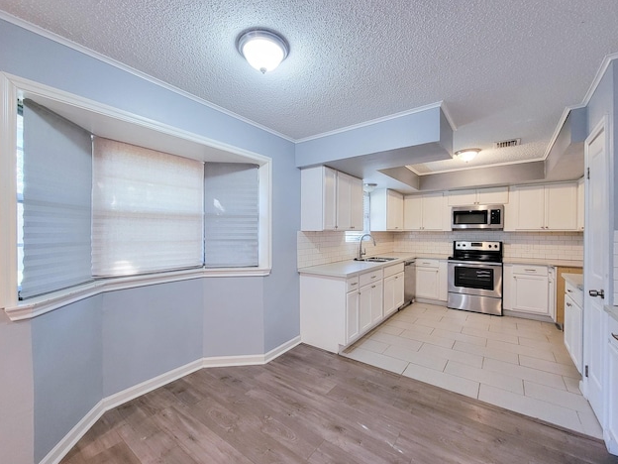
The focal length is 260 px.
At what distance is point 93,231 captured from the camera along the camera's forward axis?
203cm

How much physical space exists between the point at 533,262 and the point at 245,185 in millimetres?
4399

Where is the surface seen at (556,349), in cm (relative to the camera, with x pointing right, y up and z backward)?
(282, -134, -300)

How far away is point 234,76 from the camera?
1884 mm

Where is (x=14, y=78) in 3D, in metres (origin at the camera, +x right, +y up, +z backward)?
(-1.55, 0.80, -1.37)

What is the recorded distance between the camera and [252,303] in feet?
8.94

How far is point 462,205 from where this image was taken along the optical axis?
4.76 m

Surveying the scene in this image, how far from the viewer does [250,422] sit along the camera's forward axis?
1.88 metres

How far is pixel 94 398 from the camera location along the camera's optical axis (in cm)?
189

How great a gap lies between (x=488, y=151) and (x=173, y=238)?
4034 millimetres

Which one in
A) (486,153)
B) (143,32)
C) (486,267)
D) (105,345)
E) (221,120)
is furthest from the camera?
(486,267)

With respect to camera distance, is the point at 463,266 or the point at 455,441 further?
the point at 463,266

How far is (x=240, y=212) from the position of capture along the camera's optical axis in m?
2.81

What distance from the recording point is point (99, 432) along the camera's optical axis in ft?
5.78

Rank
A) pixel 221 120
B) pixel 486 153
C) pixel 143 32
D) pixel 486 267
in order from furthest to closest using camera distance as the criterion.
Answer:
pixel 486 267 → pixel 486 153 → pixel 221 120 → pixel 143 32

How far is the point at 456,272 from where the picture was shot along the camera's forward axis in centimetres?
453

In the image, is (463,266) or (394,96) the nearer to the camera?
(394,96)

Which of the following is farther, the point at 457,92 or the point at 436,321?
the point at 436,321

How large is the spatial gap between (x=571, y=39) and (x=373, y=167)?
185 cm

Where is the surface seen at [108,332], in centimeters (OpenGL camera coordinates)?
(-155, -78, -200)

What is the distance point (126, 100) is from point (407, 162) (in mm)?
2631

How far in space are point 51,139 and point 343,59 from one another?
194 cm

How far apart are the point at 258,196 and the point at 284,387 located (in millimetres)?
1858
